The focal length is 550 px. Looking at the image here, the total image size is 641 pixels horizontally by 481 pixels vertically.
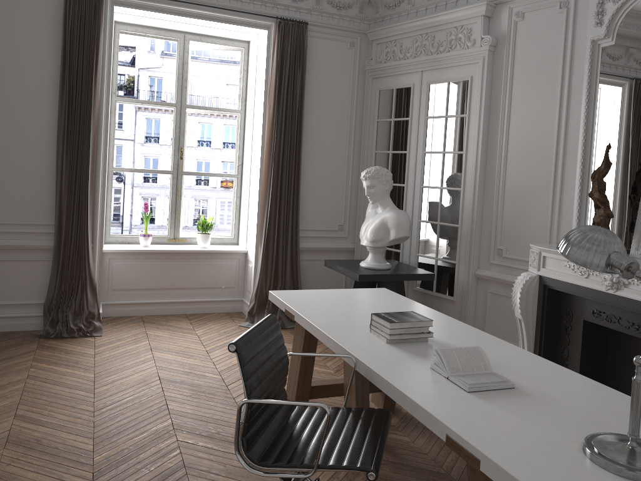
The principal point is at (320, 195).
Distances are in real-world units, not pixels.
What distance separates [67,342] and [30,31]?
2.74 meters

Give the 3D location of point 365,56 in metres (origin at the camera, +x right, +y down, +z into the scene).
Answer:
(0.50, -1.54, 6.11)

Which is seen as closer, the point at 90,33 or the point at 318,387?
the point at 318,387

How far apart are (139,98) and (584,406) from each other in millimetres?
7886

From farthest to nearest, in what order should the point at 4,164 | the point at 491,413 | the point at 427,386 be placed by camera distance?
the point at 4,164
the point at 427,386
the point at 491,413

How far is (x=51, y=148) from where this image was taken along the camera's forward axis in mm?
4996

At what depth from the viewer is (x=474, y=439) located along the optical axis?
1760 mm

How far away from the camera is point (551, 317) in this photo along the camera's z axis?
3.94 metres

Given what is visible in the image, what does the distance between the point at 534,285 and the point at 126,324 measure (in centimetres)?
374

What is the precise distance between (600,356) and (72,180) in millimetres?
4508

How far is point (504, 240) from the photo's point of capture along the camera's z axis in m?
4.71

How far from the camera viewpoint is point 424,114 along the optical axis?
17.6 ft

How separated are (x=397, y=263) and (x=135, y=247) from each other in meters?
2.71

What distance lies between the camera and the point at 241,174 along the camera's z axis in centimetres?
635

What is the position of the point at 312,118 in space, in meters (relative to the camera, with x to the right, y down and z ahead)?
(-0.08, -0.83, 5.92)

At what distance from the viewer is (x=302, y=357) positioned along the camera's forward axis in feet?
11.1

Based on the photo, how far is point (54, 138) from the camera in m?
5.00

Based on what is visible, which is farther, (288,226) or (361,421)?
(288,226)

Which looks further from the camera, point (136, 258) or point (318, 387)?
point (136, 258)

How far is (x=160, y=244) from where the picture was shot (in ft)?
19.9

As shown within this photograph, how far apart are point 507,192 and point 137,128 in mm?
6006

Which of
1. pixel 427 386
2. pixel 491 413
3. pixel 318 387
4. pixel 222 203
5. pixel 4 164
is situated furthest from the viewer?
pixel 222 203

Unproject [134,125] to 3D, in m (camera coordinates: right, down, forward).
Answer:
(-2.88, -1.09, 8.59)
